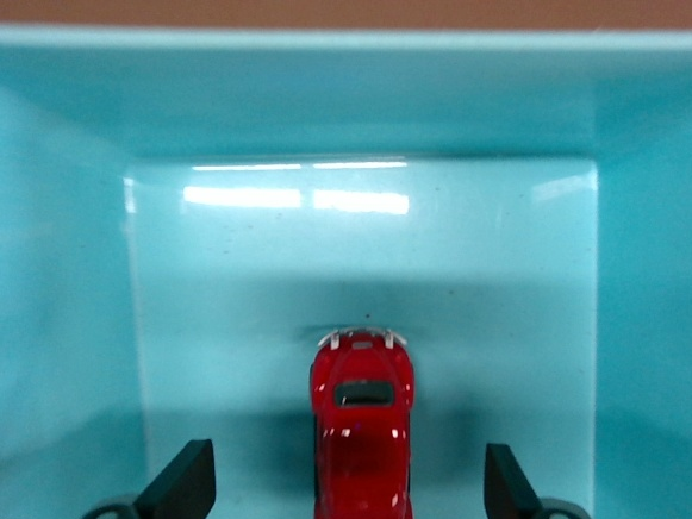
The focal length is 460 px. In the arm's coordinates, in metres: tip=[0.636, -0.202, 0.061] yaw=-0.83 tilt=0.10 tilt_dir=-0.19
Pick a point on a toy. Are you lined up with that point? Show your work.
Toy: pixel (361, 374)
Spot straight below the gripper: (352, 432)
Offset right in the picture ≈ 0.004 m
Offset up in the picture ≈ 0.022 m
Picture right, in the arm's axes = (cos(yaw), sin(yaw)) = (cos(-0.83), sin(-0.83)) = (0.675, -0.738)
Picture up, in the arm's axes = (-sin(yaw), cos(yaw)) = (0.738, 0.675)
Move = offset right × picture right + offset up × picture up = 0.004 × (0.675, -0.738) + 0.022 × (0.738, 0.675) = (0.019, 0.012) m
Goal = tip + move = (0.636, -0.202) + (0.019, 0.012) = (0.655, -0.190) m
Length of the move = √(0.019² + 0.012²) = 0.022 m
Lined up (within 0.02 m)? 0.022 ≥ 0.02, so no
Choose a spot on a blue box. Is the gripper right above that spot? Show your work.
Blue box: pixel (536, 202)
Spot straight below the gripper: (352, 432)
Offset right in the picture ≈ 0.091 m
Offset up in the picture ≈ 0.097 m
Picture right, in the arm's axes = (cos(yaw), sin(yaw)) = (cos(-0.83), sin(-0.83)) = (0.675, -0.738)
Picture up, in the arm's axes = (-sin(yaw), cos(yaw)) = (0.738, 0.675)
Move = offset right × picture right + offset up × picture up = 0.091 × (0.675, -0.738) + 0.097 × (0.738, 0.675) = (0.133, -0.002) m
Goal = tip + move = (0.636, -0.202) + (0.133, -0.002) = (0.769, -0.204) m
Length of the move = √(0.133² + (-0.002)²) = 0.133 m
Lined up (within 0.02 m)? 0.133 ≥ 0.02, so no
